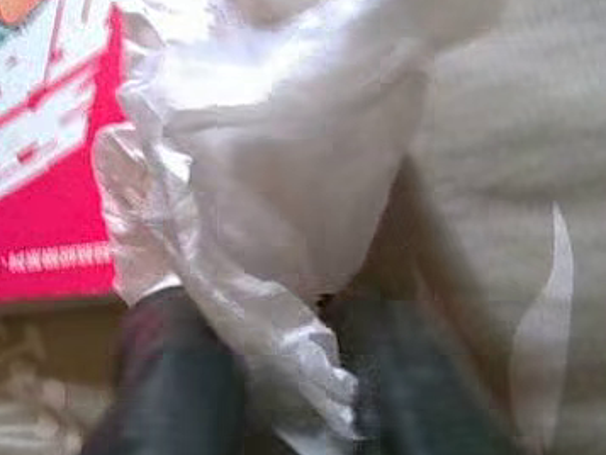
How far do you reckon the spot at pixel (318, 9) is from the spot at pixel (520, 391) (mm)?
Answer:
~78 mm
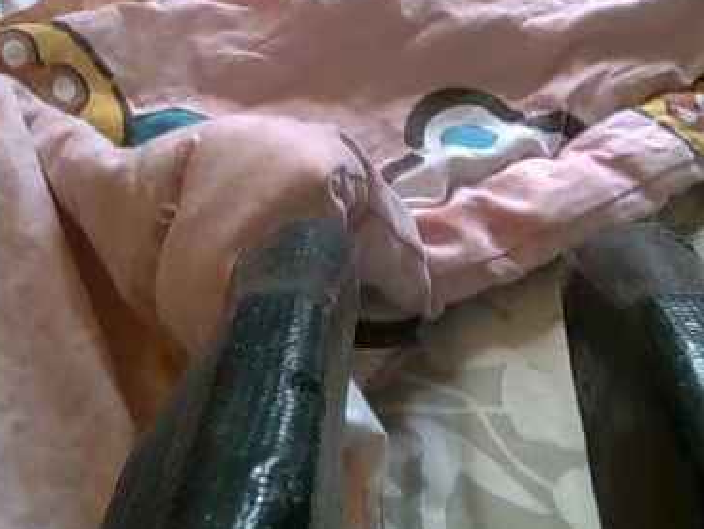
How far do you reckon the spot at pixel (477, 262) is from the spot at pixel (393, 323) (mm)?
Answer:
~42 mm
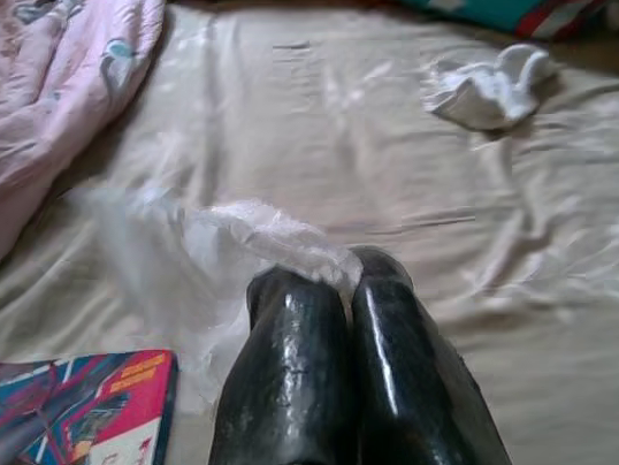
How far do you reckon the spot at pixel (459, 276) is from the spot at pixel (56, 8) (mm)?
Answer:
~833 mm
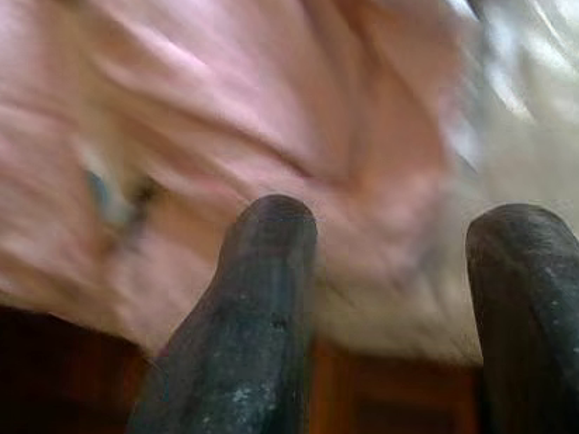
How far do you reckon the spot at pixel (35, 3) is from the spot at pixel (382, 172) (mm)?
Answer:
~212 mm
